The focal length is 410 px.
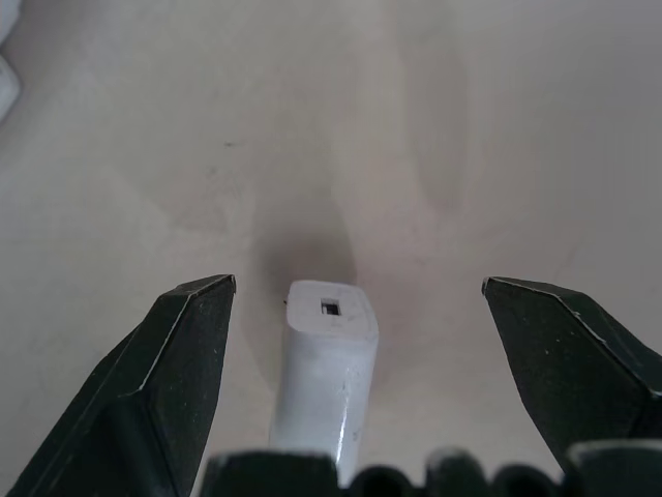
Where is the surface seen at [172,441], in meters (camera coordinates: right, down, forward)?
(-0.025, 0.032, 0.067)

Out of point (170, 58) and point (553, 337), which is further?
point (170, 58)

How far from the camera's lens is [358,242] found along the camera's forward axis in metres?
0.127

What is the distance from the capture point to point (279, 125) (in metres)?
0.117

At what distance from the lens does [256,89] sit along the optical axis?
114 millimetres

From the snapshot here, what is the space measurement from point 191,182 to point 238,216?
17 millimetres

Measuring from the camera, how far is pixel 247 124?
4.59 inches

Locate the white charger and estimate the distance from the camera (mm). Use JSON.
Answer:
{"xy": [326, 373], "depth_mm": 102}

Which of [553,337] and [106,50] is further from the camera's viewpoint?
[106,50]

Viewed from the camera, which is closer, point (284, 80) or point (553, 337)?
point (553, 337)

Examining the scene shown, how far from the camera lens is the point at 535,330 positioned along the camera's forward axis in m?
0.083

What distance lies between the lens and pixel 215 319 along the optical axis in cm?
8.9

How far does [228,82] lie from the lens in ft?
0.369

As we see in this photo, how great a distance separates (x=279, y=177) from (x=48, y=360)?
0.093 metres

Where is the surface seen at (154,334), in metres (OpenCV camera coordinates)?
(-0.028, 0.014, 0.067)

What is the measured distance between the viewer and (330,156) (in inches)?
4.76

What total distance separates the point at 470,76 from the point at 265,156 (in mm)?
64

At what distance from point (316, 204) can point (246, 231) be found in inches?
0.89
